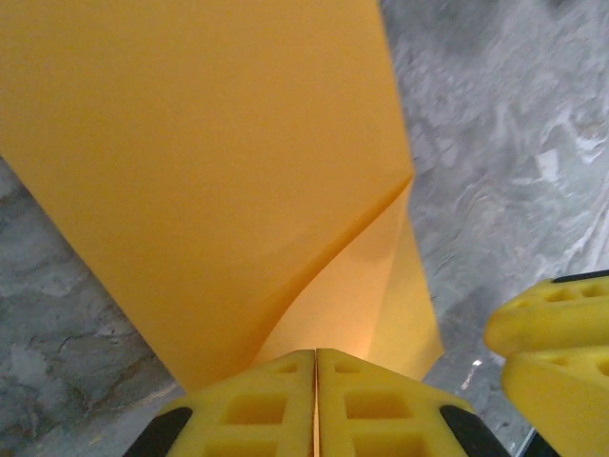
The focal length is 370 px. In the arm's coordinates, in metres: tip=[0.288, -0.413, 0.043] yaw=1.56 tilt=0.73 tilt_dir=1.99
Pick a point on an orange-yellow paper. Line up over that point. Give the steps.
Orange-yellow paper: at (210, 145)
Where the gripper would land: (267, 338)
Offset right in the image ≈ -0.015 m
Offset up in the image ≈ 0.055 m
Image right, in the arm's axes = (cos(yaw), sin(yaw)) = (cos(1.56), sin(1.56)) = (0.011, 1.000)
Image up, in the arm's axes = (-sin(yaw), cos(yaw)) = (-1.000, 0.011)
Move = offset right × image right + offset up × image up = -0.015 × (0.011, 1.000) + 0.055 × (-1.000, 0.011) = (-0.055, -0.014) m
Target = tip + move = (0.288, -0.413) + (-0.055, -0.014) = (0.233, -0.427) m
Distance to move = √((-0.055)² + (-0.014)²) = 0.057 m
Lined up before the move (within 0.02 m)? 0.057 ≥ 0.02, so no
